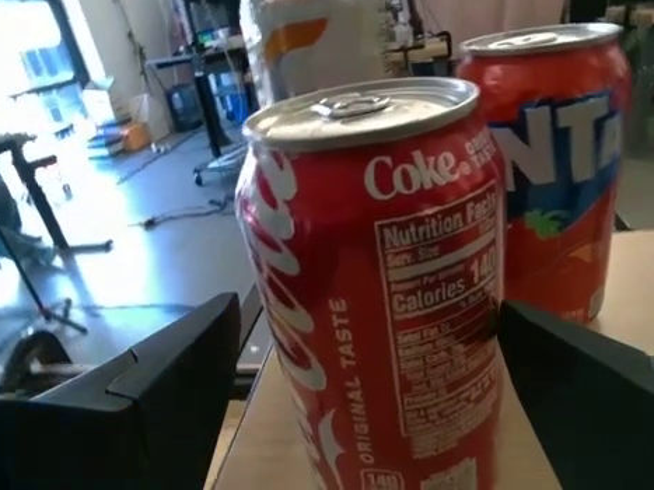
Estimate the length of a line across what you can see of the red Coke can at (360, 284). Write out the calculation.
True span ~ 5.4 cm
Opposite edges: (258, 284), (502, 284)
Apparent span = 502 - 258 = 244 px
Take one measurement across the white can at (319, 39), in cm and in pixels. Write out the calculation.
True span ~ 5.5 cm
Opposite edges: (245, 48), (386, 31)
Apparent span = sqrt((386 - 245)**2 + (48 - 31)**2) = 142 px
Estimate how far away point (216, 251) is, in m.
2.675
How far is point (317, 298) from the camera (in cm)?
9.2
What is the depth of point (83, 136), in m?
4.519
